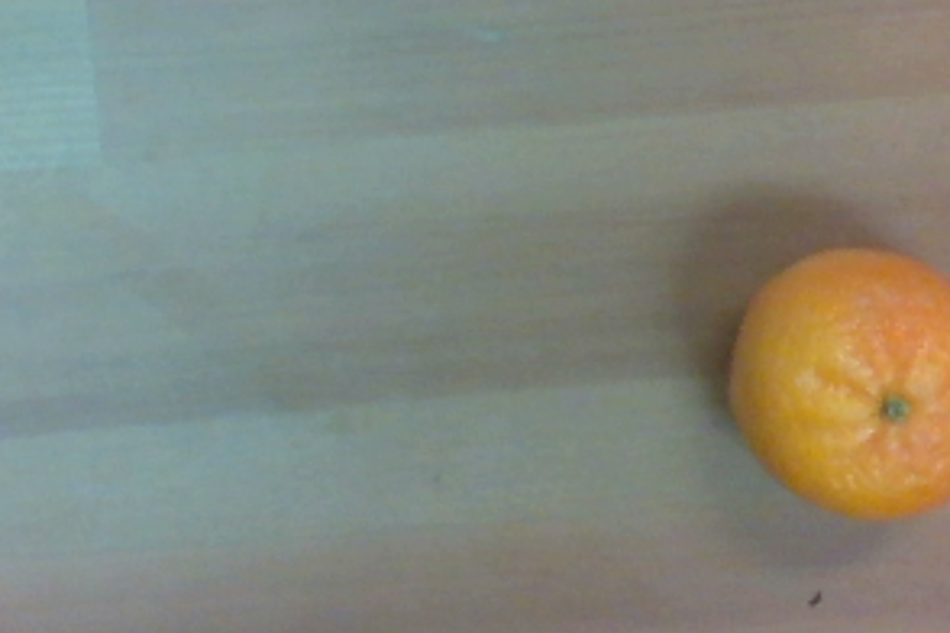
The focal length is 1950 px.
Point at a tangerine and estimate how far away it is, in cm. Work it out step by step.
Location: (867, 382)
Edges: (864, 250), (864, 518)
Apparent span = 518 - 250 = 268 px
Actual span ≈ 5.0 cm
Depth = focal length × actual span / apparent span = 1950 × 5.0 / 268 = 36.4 cm
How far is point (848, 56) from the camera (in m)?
0.402
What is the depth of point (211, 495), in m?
0.402
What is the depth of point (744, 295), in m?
0.400
